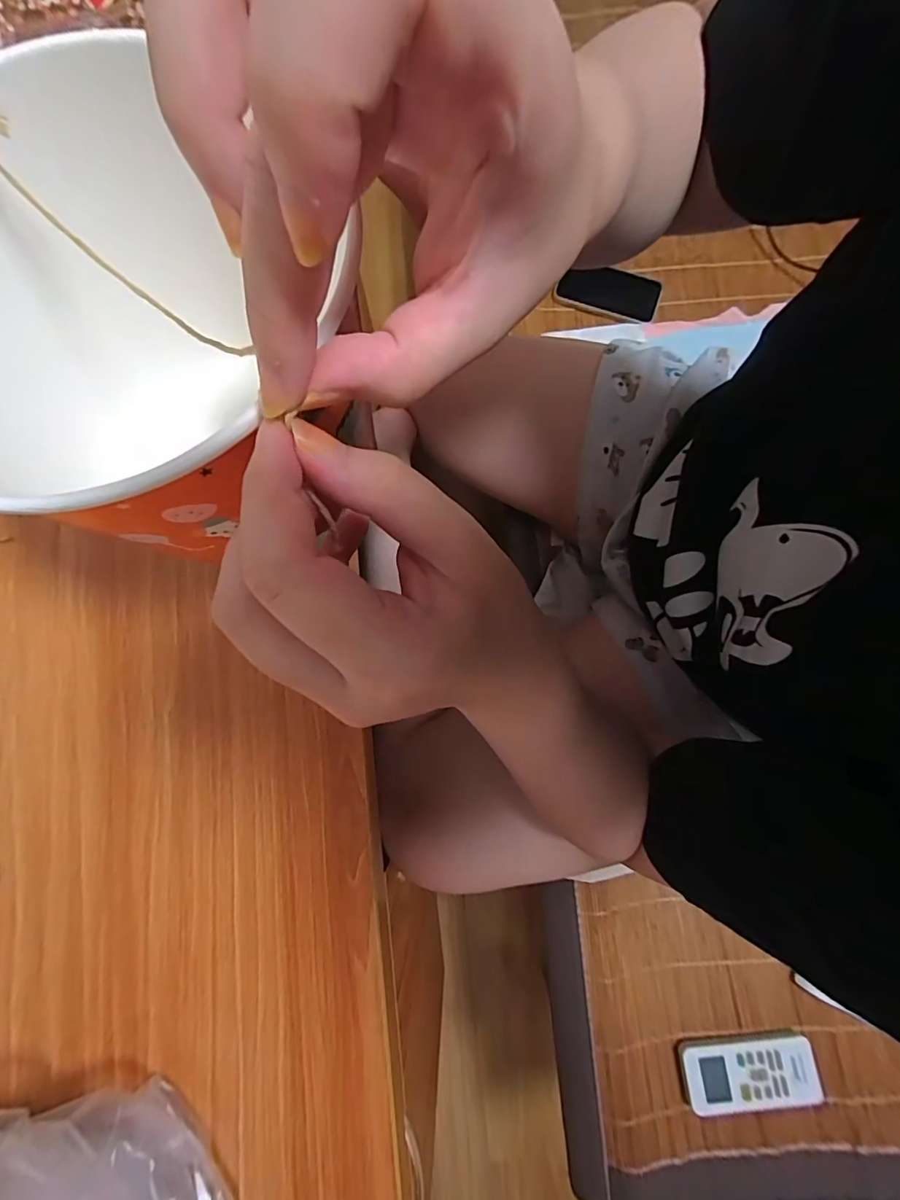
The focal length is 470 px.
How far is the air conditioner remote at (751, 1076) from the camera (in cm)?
46.5
